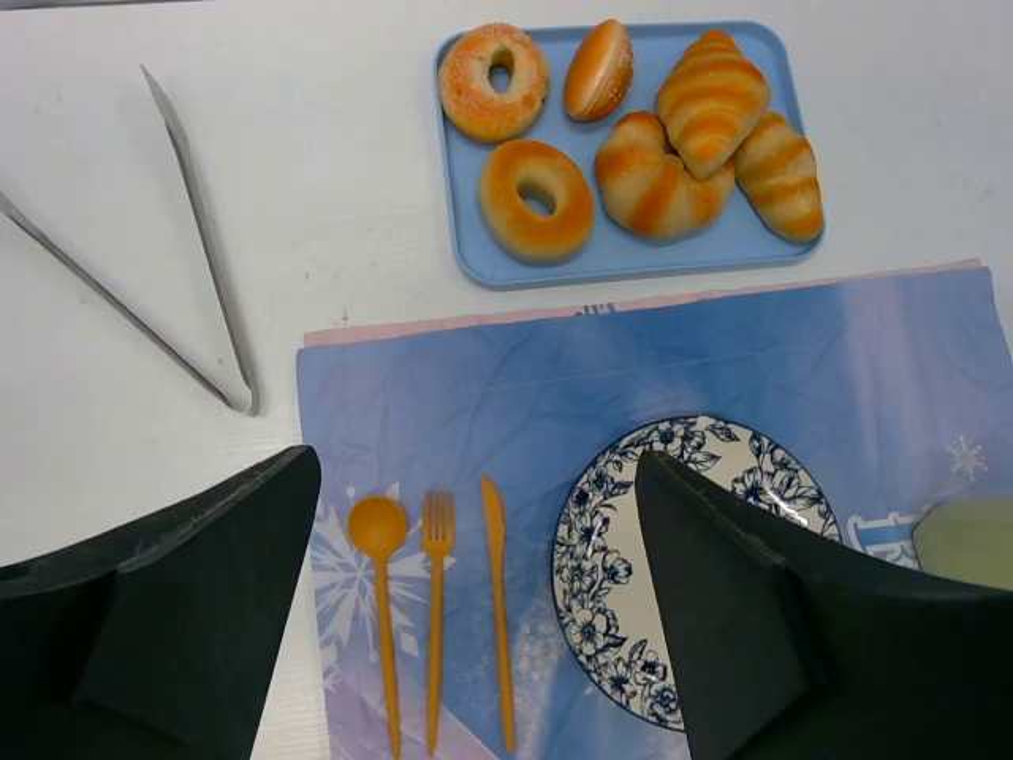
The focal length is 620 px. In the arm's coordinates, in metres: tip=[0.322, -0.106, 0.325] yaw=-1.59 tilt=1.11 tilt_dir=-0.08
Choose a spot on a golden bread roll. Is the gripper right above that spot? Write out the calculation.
Golden bread roll: pixel (713, 98)
Spot straight below the gripper: (445, 505)
Offset right in the image ≈ 0.187 m
Offset up in the image ≈ 0.290 m
Image right, in the arm's axes = (cos(yaw), sin(yaw)) = (cos(-1.59), sin(-1.59)) = (-0.019, -1.000)
Image up, in the arm's axes = (-sin(yaw), cos(yaw)) = (1.000, -0.019)
Move = offset right × image right + offset up × image up = 0.187 × (-0.019, -1.000) + 0.290 × (1.000, -0.019) = (0.286, -0.193) m
New position = tip + move = (0.322, -0.106) + (0.286, -0.193) = (0.608, -0.299) m
Distance to move = √(0.286² + (-0.193)²) = 0.345 m
Lined up (within 0.02 m)? 0.345 ≥ 0.02, so no
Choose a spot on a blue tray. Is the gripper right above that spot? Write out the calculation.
Blue tray: pixel (736, 241)
Spot straight below the gripper: (445, 505)
Offset right in the image ≈ 0.233 m
Offset up in the image ≈ 0.213 m
Image right, in the arm's axes = (cos(yaw), sin(yaw)) = (cos(-1.59), sin(-1.59)) = (-0.019, -1.000)
Image up, in the arm's axes = (-sin(yaw), cos(yaw)) = (1.000, -0.019)
Move = offset right × image right + offset up × image up = 0.233 × (-0.019, -1.000) + 0.213 × (1.000, -0.019) = (0.209, -0.237) m
New position = tip + move = (0.322, -0.106) + (0.209, -0.237) = (0.531, -0.343) m
Distance to move = √(0.209² + (-0.237)²) = 0.316 m
Lined up (within 0.02 m)? 0.316 ≥ 0.02, so no
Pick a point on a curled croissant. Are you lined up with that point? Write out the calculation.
Curled croissant: pixel (776, 162)
Spot straight below the gripper: (445, 505)
Offset right in the image ≈ 0.253 m
Offset up in the image ≈ 0.265 m
Image right, in the arm's axes = (cos(yaw), sin(yaw)) = (cos(-1.59), sin(-1.59)) = (-0.019, -1.000)
Image up, in the arm's axes = (-sin(yaw), cos(yaw)) = (1.000, -0.019)
Move = offset right × image right + offset up × image up = 0.253 × (-0.019, -1.000) + 0.265 × (1.000, -0.019) = (0.260, -0.258) m
New position = tip + move = (0.322, -0.106) + (0.260, -0.258) = (0.582, -0.364) m
Distance to move = √(0.260² + (-0.258)²) = 0.366 m
Lined up (within 0.02 m)? 0.366 ≥ 0.02, so no
